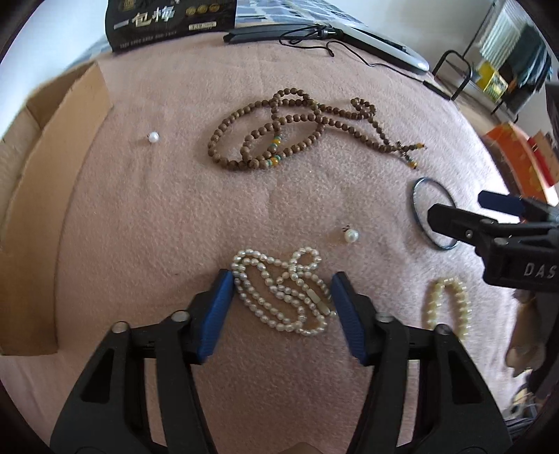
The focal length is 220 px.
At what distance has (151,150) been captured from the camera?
14.0cm

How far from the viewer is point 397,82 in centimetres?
25.4

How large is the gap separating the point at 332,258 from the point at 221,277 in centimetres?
6.6

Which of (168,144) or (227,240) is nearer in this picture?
(227,240)

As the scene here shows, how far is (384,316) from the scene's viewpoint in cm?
7.4

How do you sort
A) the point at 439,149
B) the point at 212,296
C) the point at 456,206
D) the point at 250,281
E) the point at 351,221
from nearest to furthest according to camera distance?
the point at 212,296, the point at 250,281, the point at 351,221, the point at 456,206, the point at 439,149

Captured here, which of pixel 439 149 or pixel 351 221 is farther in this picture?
pixel 439 149

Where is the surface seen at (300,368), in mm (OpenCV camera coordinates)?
(11, 83, 99)

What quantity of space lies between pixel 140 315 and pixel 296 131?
0.17m

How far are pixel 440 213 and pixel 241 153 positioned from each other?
138 millimetres

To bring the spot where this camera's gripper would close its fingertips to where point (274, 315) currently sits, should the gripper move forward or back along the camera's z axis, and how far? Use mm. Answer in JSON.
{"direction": "back", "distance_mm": 21}

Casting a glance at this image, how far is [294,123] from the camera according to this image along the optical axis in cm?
16.9

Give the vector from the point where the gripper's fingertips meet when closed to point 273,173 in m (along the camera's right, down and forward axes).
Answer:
(-0.005, -0.067, 0.015)

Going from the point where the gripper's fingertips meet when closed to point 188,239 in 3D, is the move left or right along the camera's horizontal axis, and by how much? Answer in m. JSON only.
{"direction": "left", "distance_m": 0.054}

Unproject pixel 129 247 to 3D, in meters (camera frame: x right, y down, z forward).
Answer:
(-0.095, 0.017, 0.110)

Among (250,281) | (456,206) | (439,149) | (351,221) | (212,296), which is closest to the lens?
(212,296)

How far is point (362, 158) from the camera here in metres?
0.16

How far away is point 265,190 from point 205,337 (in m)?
0.10

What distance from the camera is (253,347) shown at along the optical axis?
0.10m

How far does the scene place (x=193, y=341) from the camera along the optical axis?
65mm

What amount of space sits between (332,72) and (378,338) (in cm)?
28.5

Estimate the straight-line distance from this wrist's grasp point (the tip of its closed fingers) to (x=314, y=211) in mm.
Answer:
47

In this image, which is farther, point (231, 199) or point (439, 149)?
point (439, 149)

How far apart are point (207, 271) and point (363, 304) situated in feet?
0.27

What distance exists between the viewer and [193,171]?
5.43 inches

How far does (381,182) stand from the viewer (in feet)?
0.51

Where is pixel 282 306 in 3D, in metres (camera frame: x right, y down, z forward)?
(0.001, 0.047, 0.112)
